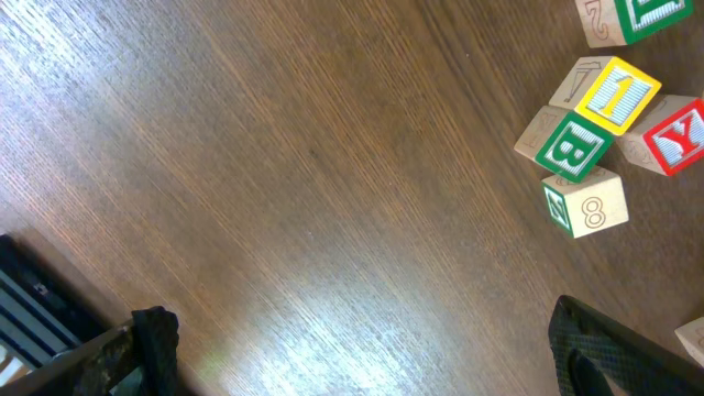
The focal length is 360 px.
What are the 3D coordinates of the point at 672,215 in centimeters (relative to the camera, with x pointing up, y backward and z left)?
(-1.0, -22.8, -20.6)

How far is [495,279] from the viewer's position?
0.824 feet

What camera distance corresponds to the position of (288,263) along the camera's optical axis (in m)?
0.257

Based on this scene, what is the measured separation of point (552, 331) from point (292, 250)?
0.624ft

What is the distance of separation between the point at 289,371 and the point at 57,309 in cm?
18.5

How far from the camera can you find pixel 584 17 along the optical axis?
190mm

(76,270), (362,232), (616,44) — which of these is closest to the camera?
(616,44)

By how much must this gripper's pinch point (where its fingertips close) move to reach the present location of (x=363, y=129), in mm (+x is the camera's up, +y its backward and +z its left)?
(77, -126, -8)

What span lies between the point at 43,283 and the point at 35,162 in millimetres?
95

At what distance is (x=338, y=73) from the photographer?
8.32 inches

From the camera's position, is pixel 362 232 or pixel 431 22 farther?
pixel 362 232

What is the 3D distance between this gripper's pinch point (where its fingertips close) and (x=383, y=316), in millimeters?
181

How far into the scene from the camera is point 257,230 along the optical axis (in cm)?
24.9

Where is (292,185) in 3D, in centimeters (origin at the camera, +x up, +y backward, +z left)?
(0.9, -23.7, 4.0)

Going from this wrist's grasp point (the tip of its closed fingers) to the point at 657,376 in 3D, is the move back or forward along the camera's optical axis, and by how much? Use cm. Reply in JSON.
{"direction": "back", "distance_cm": 3.7}

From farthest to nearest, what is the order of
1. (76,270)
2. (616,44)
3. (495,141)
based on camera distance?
1. (76,270)
2. (495,141)
3. (616,44)

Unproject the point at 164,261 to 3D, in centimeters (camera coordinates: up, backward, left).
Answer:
(-4.6, -26.3, 13.9)

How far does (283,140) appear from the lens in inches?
8.92

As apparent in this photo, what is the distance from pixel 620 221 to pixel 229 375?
30.4 cm

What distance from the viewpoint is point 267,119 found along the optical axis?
0.223 m

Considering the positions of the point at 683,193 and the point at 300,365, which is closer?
the point at 683,193

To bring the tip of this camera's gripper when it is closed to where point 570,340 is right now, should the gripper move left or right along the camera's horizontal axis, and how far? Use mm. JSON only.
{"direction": "right", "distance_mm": 49}

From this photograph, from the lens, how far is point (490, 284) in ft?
0.829

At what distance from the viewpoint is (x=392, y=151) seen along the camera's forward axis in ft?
0.738

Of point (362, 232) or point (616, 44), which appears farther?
point (362, 232)

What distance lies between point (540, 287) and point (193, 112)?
0.263 metres

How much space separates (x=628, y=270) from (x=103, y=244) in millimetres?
374
